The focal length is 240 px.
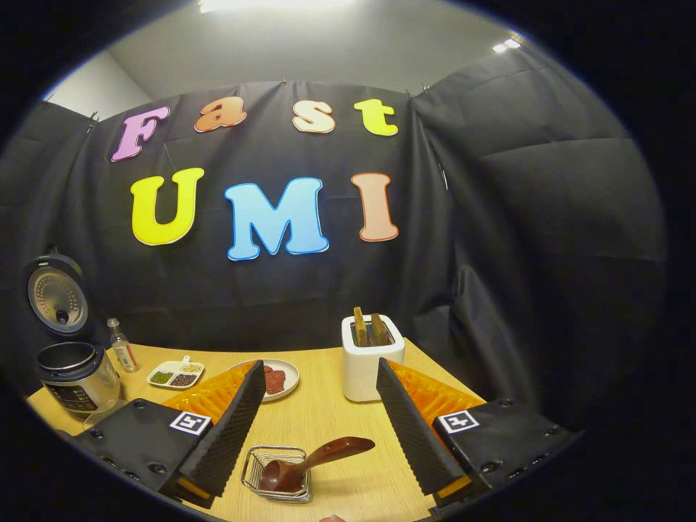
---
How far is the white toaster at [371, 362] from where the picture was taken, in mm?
Approx. 371 mm.
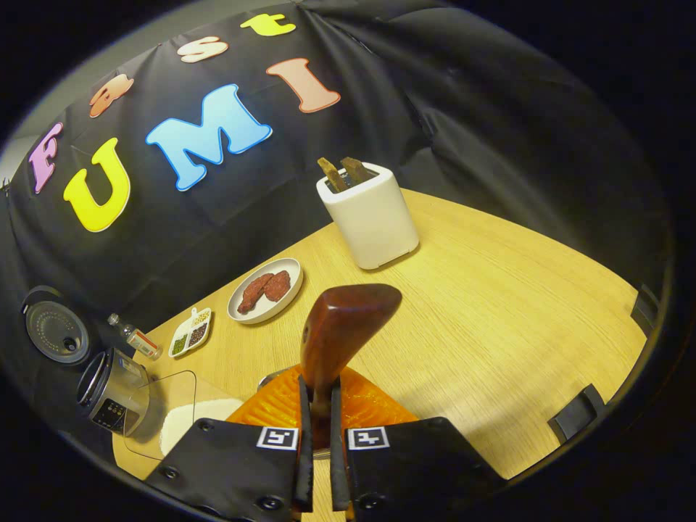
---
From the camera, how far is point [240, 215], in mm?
Approx. 691 mm.
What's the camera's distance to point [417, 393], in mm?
Approx. 186 mm.
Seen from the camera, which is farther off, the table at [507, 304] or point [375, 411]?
The table at [507, 304].
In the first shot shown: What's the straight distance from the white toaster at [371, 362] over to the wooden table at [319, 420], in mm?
Approx. 169 mm.
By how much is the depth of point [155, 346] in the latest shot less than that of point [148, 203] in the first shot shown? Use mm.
205 mm.
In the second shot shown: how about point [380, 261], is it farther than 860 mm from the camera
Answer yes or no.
No.
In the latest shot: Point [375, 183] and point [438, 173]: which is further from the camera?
Point [438, 173].
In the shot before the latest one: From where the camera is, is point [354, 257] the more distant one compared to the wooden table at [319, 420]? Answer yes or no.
Yes.
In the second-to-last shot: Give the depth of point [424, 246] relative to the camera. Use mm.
Approx. 997 mm.
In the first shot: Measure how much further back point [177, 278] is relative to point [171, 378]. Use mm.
Approx. 299 mm.
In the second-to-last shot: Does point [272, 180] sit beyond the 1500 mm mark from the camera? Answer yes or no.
No.
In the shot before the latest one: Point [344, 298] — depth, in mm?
Approx. 896 mm.
